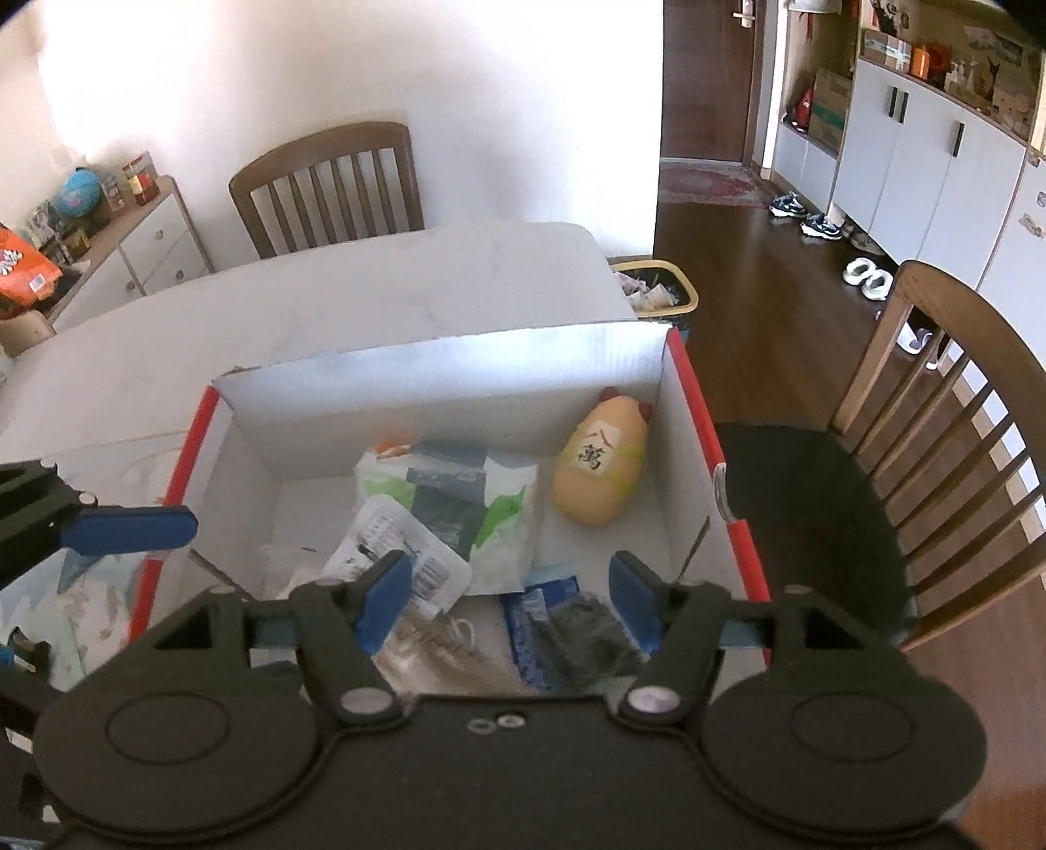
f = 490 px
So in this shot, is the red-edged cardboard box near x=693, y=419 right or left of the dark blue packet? Right
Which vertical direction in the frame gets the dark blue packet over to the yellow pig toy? Up
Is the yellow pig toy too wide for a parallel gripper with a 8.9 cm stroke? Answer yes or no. No
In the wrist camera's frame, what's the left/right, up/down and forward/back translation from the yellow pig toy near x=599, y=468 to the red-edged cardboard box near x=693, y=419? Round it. Right by 4 cm, up by 2 cm, back by 4 cm
